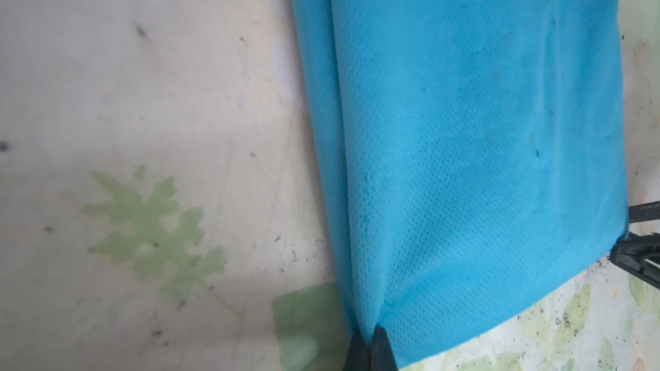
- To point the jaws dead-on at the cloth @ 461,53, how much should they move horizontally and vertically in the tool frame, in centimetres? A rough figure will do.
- Right: 3 cm, then up: 8 cm
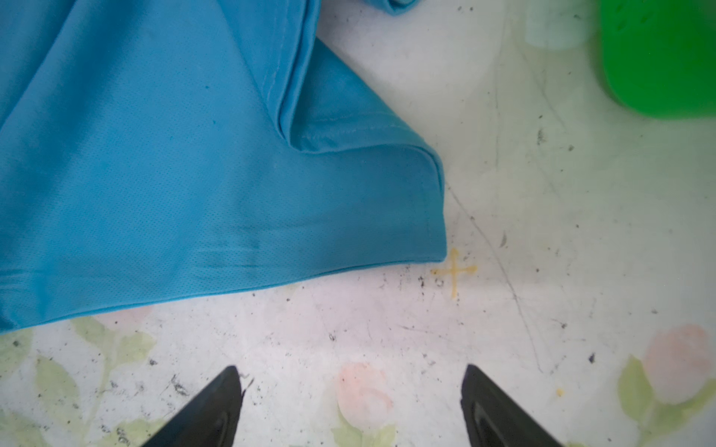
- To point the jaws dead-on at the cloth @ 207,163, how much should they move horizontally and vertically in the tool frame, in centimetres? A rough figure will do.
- Left: 8 cm, then up: 6 cm
